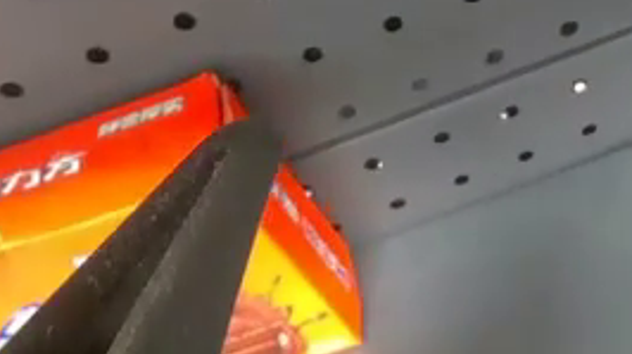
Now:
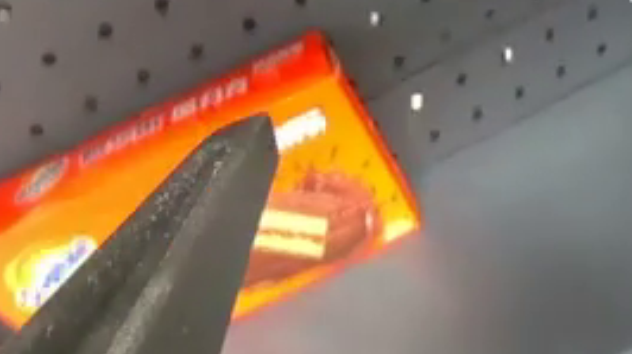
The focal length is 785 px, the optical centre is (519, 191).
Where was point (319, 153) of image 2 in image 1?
hidden
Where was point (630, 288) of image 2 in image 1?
out of view
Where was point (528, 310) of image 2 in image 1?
out of view
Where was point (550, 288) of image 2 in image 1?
out of view
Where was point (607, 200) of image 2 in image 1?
out of view
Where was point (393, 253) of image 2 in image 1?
out of view
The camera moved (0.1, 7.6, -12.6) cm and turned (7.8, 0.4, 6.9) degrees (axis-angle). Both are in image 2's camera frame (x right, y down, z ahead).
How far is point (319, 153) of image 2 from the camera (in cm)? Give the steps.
Match in image 1: hidden, so can't triangulate
Depth ≈ 33.1 cm
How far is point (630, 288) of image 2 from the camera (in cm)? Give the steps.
Match in image 1: out of view, so can't triangulate
Depth ≈ 33.2 cm
